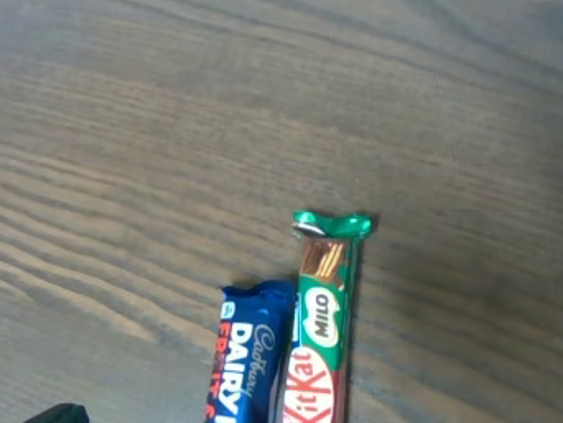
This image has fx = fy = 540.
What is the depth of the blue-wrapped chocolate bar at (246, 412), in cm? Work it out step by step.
Real size ≈ 3.0 cm
Edges: (206, 406), (273, 417)
Size in the image = √((273 - 206)² + (417 - 406)²) = 68 px
Distance = focal length · real size / size in the image = 540 · 3.0 / 68 = 23.8 cm
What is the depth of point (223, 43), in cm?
33.1
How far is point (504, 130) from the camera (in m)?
0.29
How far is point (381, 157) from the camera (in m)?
0.29
